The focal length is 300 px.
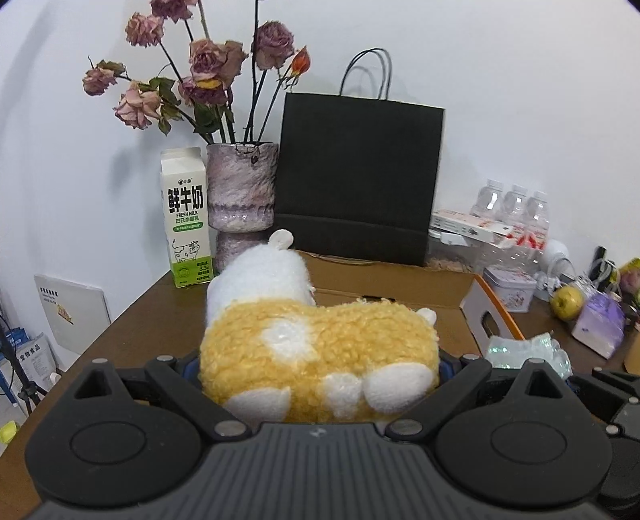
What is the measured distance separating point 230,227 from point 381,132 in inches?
11.03

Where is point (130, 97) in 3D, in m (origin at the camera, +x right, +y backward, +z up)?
(-0.257, -0.304, 0.224)

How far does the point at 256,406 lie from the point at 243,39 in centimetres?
62.6

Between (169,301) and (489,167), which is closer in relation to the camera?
(169,301)

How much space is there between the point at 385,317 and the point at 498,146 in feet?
1.872

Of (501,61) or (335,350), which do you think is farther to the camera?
(501,61)

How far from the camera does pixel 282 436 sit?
0.056 metres

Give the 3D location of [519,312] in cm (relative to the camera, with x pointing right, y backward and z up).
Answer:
(37.9, -47.3, -9.8)

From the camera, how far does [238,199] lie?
1.495 ft

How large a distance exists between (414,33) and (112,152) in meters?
0.713

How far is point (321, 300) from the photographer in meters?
0.478

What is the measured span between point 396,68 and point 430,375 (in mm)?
556

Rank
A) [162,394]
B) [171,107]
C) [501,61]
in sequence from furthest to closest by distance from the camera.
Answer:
[501,61] → [171,107] → [162,394]

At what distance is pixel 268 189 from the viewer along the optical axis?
47.8cm

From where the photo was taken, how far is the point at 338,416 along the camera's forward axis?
84mm

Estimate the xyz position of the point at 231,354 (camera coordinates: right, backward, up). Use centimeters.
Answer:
(-2.8, -8.9, -3.0)

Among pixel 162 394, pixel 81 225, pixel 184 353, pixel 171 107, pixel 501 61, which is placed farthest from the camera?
pixel 81 225

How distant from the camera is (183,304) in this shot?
0.432 metres

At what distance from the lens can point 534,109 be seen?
0.448 m

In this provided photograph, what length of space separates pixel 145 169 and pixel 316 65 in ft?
1.415

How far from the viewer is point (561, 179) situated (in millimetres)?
492

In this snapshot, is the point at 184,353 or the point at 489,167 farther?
the point at 489,167

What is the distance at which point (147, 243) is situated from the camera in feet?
2.109
